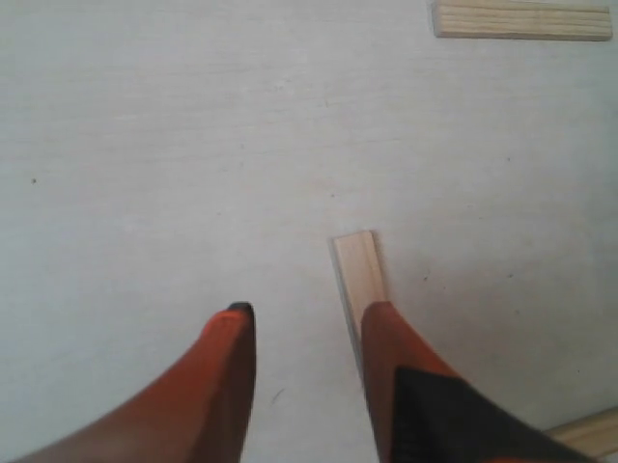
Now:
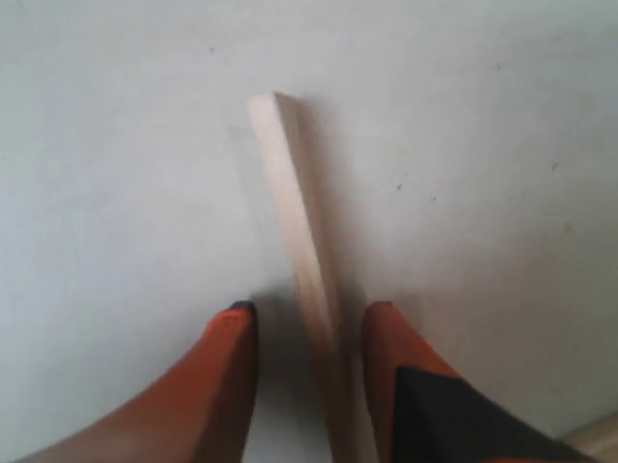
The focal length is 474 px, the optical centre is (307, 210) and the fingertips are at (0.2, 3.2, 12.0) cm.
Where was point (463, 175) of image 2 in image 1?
[459, 275]
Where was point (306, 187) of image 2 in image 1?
[376, 273]
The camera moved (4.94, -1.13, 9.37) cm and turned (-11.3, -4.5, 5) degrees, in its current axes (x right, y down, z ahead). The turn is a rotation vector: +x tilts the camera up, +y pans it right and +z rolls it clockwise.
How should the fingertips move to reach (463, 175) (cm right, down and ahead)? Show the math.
Same point in image 1: (459, 275)
Lens distortion: small
Corrected for the turn = (459, 275) rotated by (11.3, 4.5, -5) degrees = (502, 166)
Parallax in x = 502 - 463 = 39 px
Pixels from centre = 502 - 307 = 195 px
Depth = (focal length * move right - pixels from centre * move ahead) / parallax = (474 * 4.94 - 195 * 9.37) / 39 = (2341.56 - 1827.15) / 39 = 514.41 / 39 = 13.2 cm
Right of the camera = (x - centre x) * depth / focal length = (463 - 307) * 13.2 / 474 = 4.3 cm
Down from the camera = (y - centre y) * depth / focal length = (175 - 210) * 13.2 / 474 = -1.0 cm
Offset = (right, down, depth) - fingertips = (4.3, -1.0, 13.2) - (0.2, 3.2, 12.0) = (4.1, -4.2, 1.2) cm
Would the fingertips close on that exact spot? no
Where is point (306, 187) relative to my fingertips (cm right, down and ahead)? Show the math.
Same point in image 1: (376, 273)
Lens distortion: small
Corrected for the turn = (376, 273) rotated by (11.3, 4.5, -5) degrees = (415, 171)
Parallax in x = 415 - 306 = 109 px
Pixels from centre = 415 - 307 = 108 px
Depth = (focal length * move right - pixels from centre * move ahead) / parallax = (474 * 4.94 - 108 * 9.37) / 109 = (2341.56 - 1011.96) / 109 = 1329.6 / 109 = 12.2 cm
Right of the camera = (x - centre x) * depth / focal length = (306 - 307) * 12.2 / 474 = 0.0 cm
Down from the camera = (y - centre y) * depth / focal length = (187 - 210) * 12.2 / 474 = -0.6 cm
Offset = (right, down, depth) - fingertips = (0.0, -0.6, 12.2) - (0.2, 3.2, 12.0) = (-0.2, -3.8, 0.2) cm
Would the fingertips close on that exact spot? no
